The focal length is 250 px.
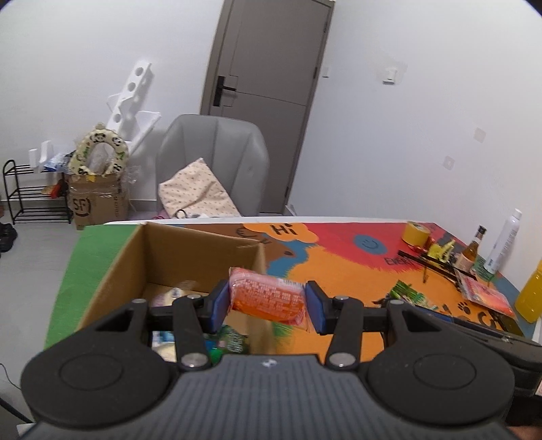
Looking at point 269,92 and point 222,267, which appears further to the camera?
point 269,92

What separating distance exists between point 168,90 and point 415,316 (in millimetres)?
1914

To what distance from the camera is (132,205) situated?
1.781m

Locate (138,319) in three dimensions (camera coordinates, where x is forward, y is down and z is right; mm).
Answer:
(80, 34, -48)

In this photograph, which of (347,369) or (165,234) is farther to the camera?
(165,234)

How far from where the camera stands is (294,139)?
2050 millimetres

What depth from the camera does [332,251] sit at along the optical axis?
1.749ft

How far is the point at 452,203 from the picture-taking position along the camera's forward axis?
86.9 centimetres

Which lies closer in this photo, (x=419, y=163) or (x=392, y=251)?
(x=392, y=251)

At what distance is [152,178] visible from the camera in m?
1.791

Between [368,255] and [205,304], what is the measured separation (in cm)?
51.0

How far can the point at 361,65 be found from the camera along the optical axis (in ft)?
4.346

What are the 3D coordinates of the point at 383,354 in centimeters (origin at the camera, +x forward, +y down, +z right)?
(5.9, 3.5, 3.2)

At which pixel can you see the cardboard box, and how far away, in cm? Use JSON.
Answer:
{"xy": [190, 261], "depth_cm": 31.7}

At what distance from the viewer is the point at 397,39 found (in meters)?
1.008

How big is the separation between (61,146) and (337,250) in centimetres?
201.6

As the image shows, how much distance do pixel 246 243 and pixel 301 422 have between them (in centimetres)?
27.4

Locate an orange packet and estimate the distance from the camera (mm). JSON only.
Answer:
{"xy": [268, 298], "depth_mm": 137}

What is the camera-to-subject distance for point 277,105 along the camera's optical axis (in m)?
1.845
